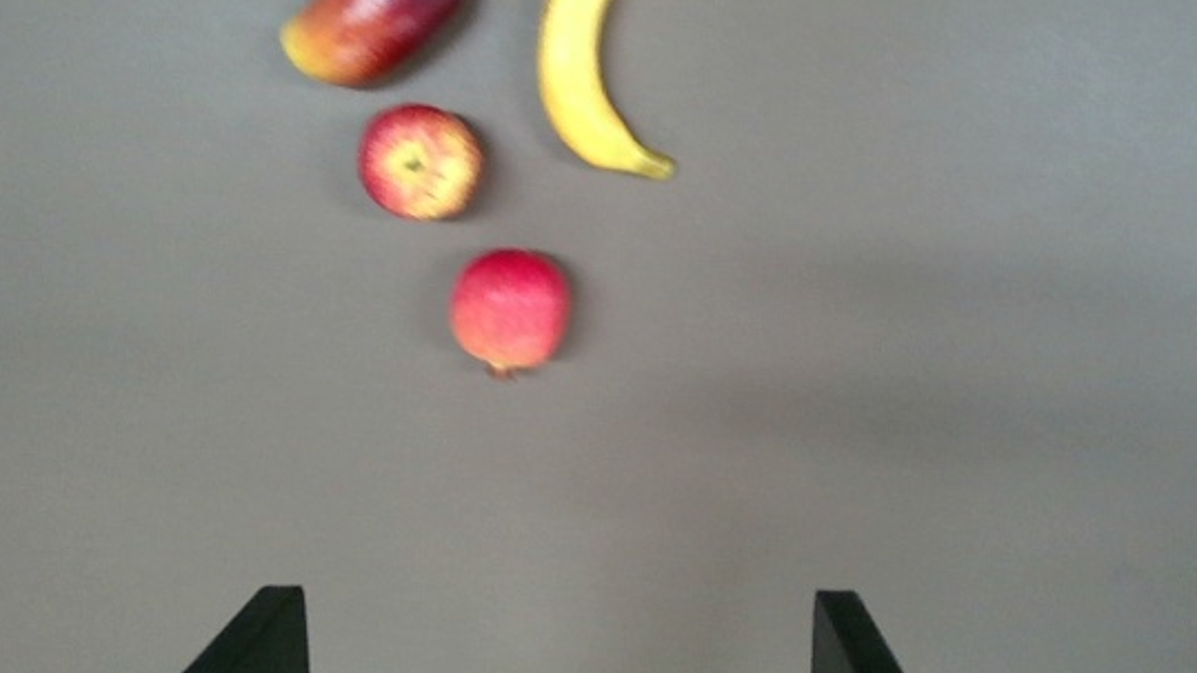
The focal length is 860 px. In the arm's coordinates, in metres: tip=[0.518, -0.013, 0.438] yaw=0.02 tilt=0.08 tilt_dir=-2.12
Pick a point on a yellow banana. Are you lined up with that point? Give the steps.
Yellow banana: pixel (587, 23)
Where the gripper would land: (628, 297)
Gap right in the image ≈ -0.021 m
Gap up in the image ≈ 0.178 m
Image right, in the arm's axes = (cos(yaw), sin(yaw)) = (cos(0.02), sin(0.02)) = (1.000, 0.020)
Image up, in the arm's axes = (-sin(yaw), cos(yaw)) = (-0.020, 1.000)
Move = gap right × image right + gap up × image up = -0.021 × (1.000, 0.020) + 0.178 × (-0.020, 1.000) = (-0.025, 0.178) m
Target = tip + move = (0.518, -0.013) + (-0.025, 0.178) = (0.493, 0.165) m
Distance to move = √((-0.025)² + 0.178²) = 0.180 m
Lined up (within 0.02 m)? 0.180 ≥ 0.02, so no
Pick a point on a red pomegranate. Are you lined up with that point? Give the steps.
Red pomegranate: pixel (511, 309)
Where the gripper would land: (628, 297)
Gap right in the image ≈ -0.071 m
Gap up in the image ≈ 0.002 m
Image right, in the arm's axes = (cos(yaw), sin(yaw)) = (cos(0.02), sin(0.02)) = (1.000, 0.020)
Image up, in the arm's axes = (-sin(yaw), cos(yaw)) = (-0.020, 1.000)
Move = gap right × image right + gap up × image up = -0.071 × (1.000, 0.020) + 0.002 × (-0.020, 1.000) = (-0.071, 0.001) m
Target = tip + move = (0.518, -0.013) + (-0.071, 0.001) = (0.447, -0.012) m
Distance to move = √((-0.071)² + 0.001²) = 0.071 m
Lined up (within 0.02 m)? 0.071 ≥ 0.02, so no
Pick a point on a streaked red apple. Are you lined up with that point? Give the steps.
Streaked red apple: pixel (418, 161)
Where the gripper would land: (628, 297)
Gap right in the image ≈ -0.125 m
Gap up in the image ≈ 0.096 m
Image right, in the arm's axes = (cos(yaw), sin(yaw)) = (cos(0.02), sin(0.02)) = (1.000, 0.020)
Image up, in the arm's axes = (-sin(yaw), cos(yaw)) = (-0.020, 1.000)
Move = gap right × image right + gap up × image up = -0.125 × (1.000, 0.020) + 0.096 × (-0.020, 1.000) = (-0.127, 0.093) m
Target = tip + move = (0.518, -0.013) + (-0.127, 0.093) = (0.391, 0.080) m
Distance to move = √((-0.127)² + 0.093²) = 0.157 m
Lined up (within 0.02 m)? 0.157 ≥ 0.02, so no
